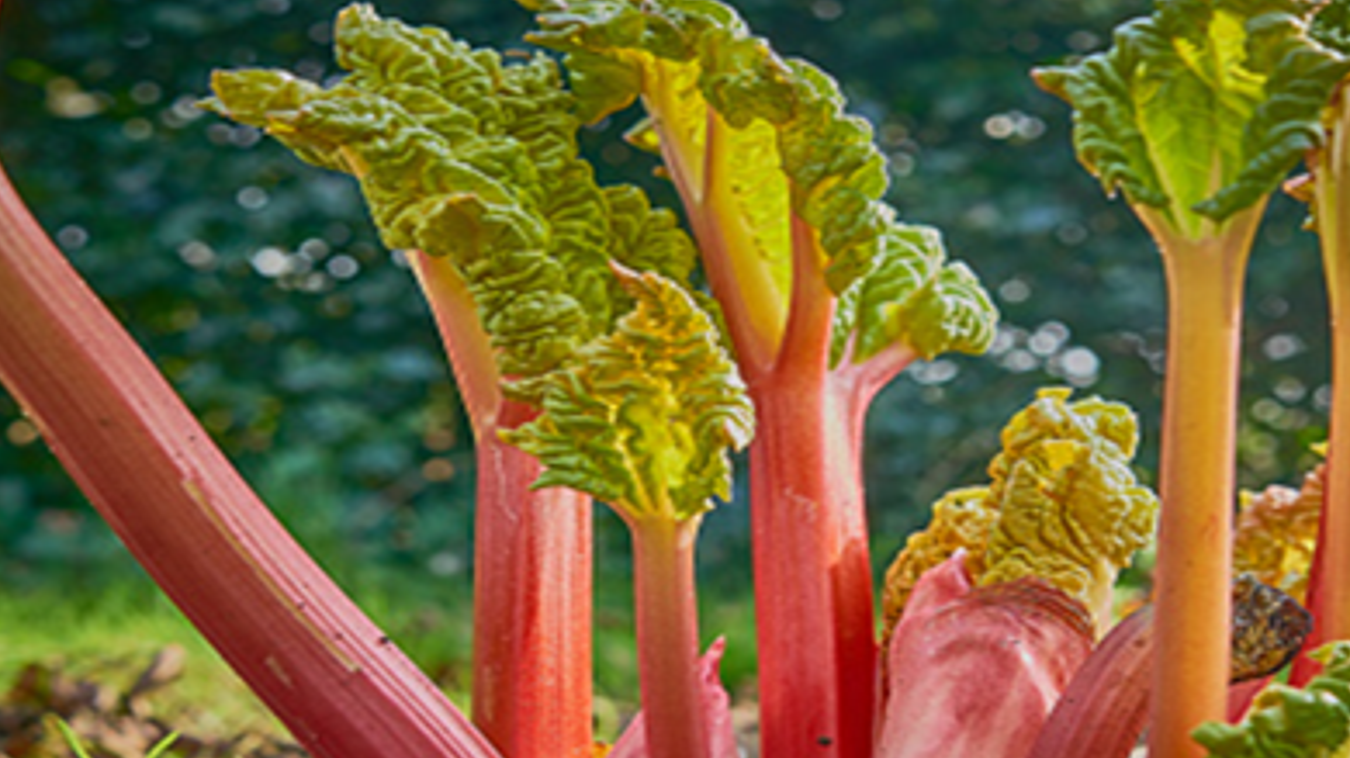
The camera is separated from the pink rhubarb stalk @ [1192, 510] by 50 cm.
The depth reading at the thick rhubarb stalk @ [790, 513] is 58 cm.
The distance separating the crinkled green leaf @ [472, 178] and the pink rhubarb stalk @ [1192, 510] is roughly 20 cm.
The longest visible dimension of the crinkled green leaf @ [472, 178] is 13 cm.
